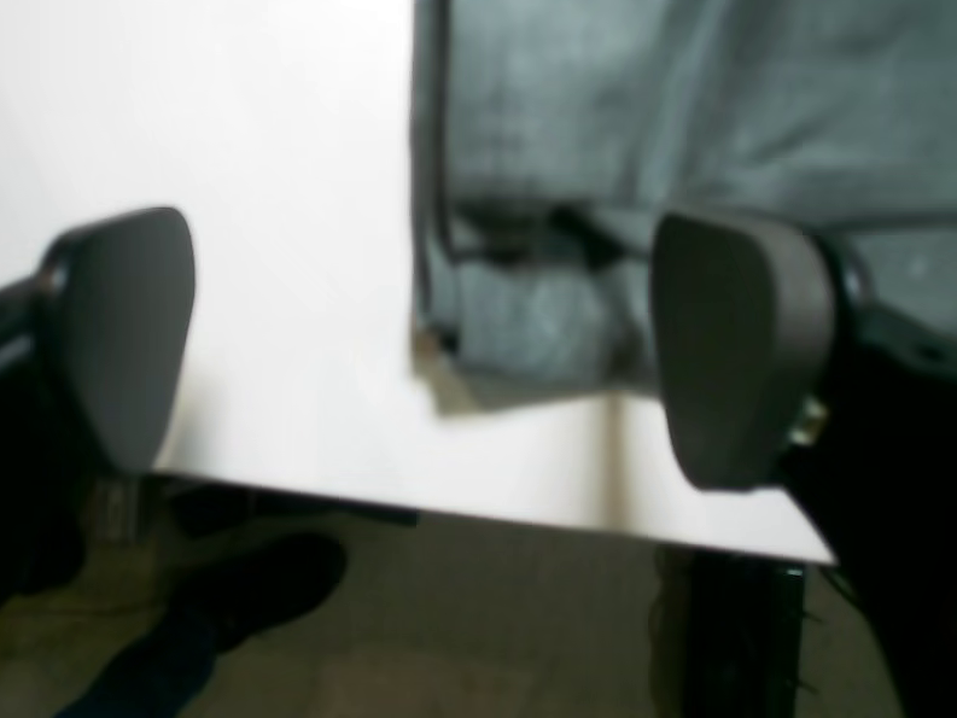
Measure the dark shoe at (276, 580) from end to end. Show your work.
Physical span ~ 19.7 cm
Edges: (204, 615), (343, 549)
Span in the image = sqrt((343 - 204)**2 + (615 - 549)**2) = 154 px
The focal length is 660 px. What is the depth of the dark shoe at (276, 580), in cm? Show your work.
Depth = focal length * physical span / span in the image = 660 * 19.7 / 154 = 84.4 cm
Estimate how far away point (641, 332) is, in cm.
14.0
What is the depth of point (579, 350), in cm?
14.2
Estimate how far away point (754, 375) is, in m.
0.07
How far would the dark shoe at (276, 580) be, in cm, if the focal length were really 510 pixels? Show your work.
Depth = focal length * physical span / span in the image = 510 * 19.7 / 154 = 65.2 cm
